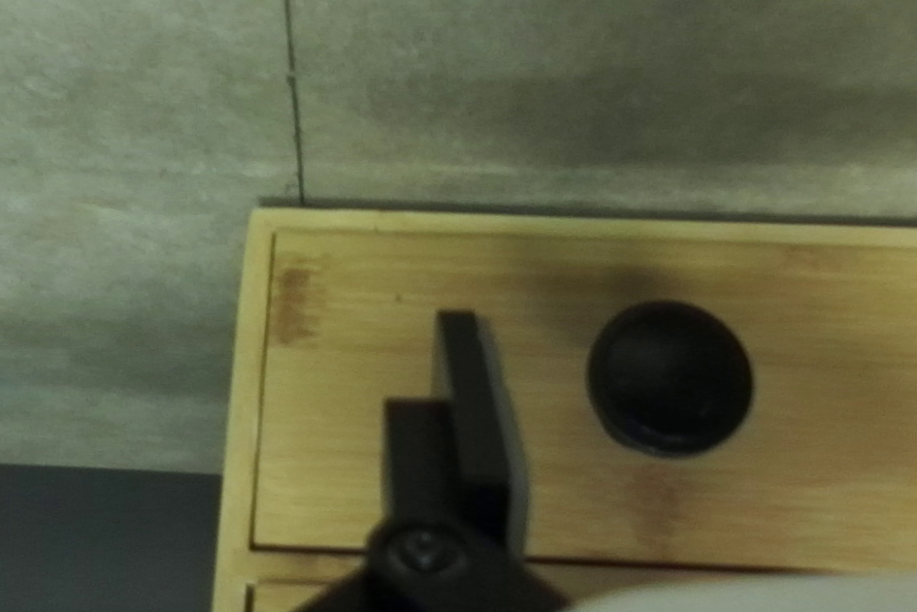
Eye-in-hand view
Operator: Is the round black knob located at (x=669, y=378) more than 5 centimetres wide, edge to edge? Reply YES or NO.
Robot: NO
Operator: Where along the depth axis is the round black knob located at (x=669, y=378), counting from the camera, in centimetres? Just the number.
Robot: 20.3
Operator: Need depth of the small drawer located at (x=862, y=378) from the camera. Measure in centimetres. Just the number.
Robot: 22.5
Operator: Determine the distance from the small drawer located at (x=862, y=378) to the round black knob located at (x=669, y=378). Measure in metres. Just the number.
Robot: 0.051
